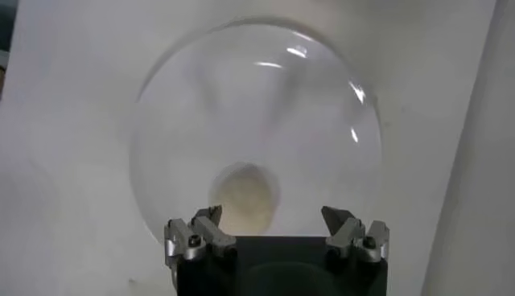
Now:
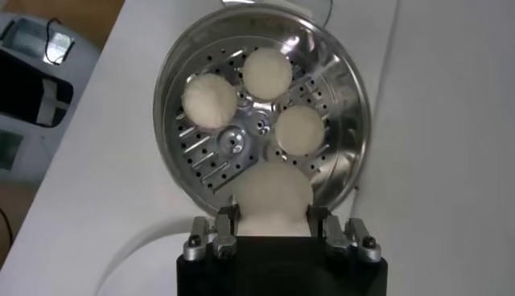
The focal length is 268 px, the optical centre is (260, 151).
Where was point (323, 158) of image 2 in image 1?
out of view
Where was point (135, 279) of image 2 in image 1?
[186, 99]
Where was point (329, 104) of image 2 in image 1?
out of view
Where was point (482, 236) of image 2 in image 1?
out of view
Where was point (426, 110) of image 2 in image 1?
out of view
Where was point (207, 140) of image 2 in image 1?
out of view
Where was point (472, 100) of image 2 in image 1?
out of view
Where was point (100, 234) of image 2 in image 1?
[129, 37]
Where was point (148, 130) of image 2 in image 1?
out of view
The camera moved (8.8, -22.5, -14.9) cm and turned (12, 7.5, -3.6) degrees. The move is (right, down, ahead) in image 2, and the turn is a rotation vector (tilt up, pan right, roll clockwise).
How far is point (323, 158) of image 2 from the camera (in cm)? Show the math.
Same point in image 1: out of view, so can't triangulate
Estimated depth ~ 43.9 cm
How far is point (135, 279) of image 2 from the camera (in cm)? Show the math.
Same point in image 1: (186, 99)
Lens distortion: small
Without the rotation = (186, 99) rotated by (-12, -7.5, 3.6) degrees = (150, 149)
Shift in y = 149 - 279 = -130 px
Pixels from centre = 149 - 151 = -2 px
Depth = (focal length * move down - pixels from centre * move ahead) / shift = (268 * (-22.5) - (-2) * (-14.9)) / (-130) = (-6030 - 29.8) / (-130) = -6059.8 / (-130) = 46.6 cm
